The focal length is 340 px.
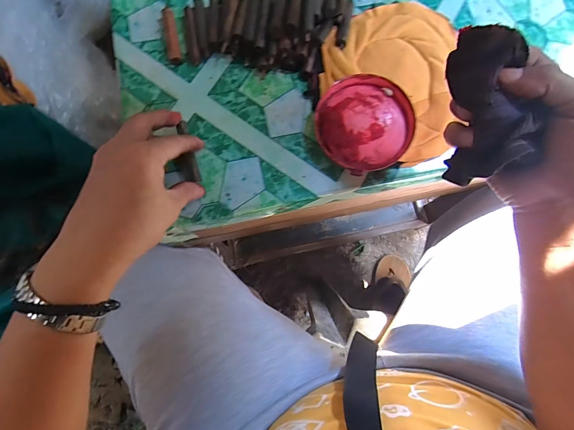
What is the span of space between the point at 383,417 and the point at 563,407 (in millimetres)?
136

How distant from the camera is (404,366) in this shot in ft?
1.222

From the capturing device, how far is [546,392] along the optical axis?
27.3 cm

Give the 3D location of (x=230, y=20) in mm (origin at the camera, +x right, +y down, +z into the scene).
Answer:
(-59, -203, 352)

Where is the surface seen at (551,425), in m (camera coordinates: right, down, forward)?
(0.213, 0.170, 0.278)

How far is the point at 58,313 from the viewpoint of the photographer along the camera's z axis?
0.215 m

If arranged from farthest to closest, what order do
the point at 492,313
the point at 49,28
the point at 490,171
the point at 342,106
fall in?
the point at 49,28 > the point at 492,313 > the point at 342,106 > the point at 490,171

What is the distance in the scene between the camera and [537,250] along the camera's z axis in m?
0.245

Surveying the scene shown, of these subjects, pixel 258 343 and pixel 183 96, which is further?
pixel 258 343

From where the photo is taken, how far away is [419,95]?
0.351 metres

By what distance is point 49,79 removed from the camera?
493 mm

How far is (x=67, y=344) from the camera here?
0.223m

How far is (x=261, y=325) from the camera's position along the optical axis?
405 millimetres

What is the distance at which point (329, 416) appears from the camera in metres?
0.316

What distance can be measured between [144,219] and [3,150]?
0.283 m

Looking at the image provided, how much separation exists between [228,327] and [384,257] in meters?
0.639

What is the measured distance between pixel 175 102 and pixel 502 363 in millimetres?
440

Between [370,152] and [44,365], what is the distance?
30.7 cm

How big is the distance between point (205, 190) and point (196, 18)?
0.622ft

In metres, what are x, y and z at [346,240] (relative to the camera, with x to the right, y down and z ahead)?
(0.154, 0.065, 0.883)

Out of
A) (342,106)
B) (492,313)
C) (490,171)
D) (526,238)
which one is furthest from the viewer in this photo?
(492,313)

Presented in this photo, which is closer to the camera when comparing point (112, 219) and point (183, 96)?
point (112, 219)
